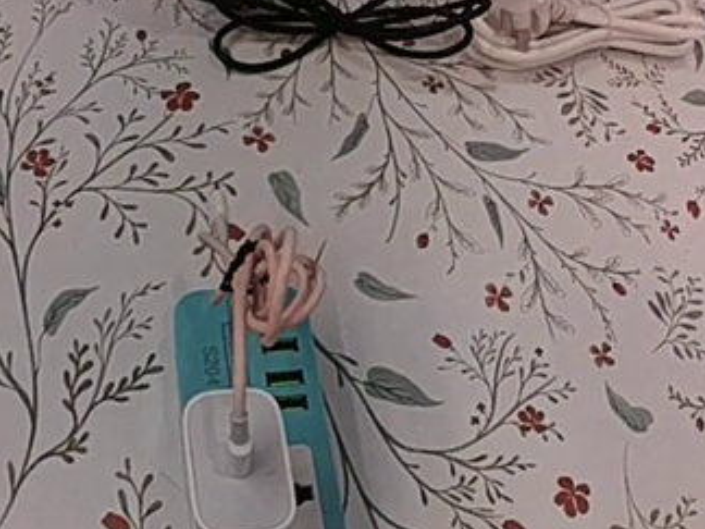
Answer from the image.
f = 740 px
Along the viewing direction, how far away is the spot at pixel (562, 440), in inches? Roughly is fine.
12 in

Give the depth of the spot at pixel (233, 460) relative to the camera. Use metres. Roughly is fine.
0.18 m

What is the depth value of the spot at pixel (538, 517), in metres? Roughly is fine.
0.27 m

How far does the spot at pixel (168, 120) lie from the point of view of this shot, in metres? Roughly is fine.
0.34 m

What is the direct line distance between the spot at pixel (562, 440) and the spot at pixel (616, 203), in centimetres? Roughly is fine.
14 cm

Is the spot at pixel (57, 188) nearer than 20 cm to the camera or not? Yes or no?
No

